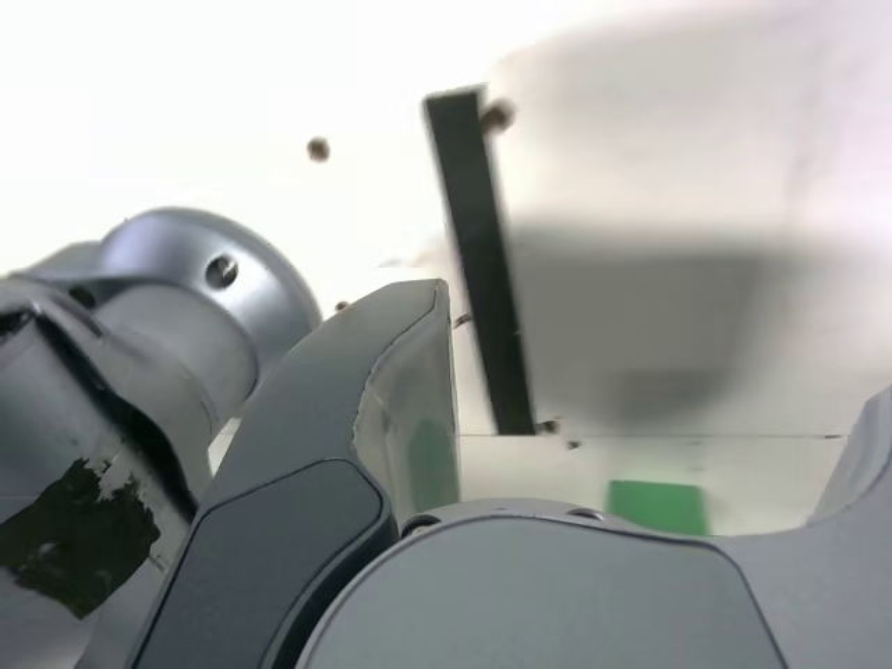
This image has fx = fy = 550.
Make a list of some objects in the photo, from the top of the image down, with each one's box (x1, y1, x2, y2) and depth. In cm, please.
- black rectangular bar: [425, 89, 535, 435], 17.6 cm
- green block: [606, 481, 708, 535], 24.0 cm

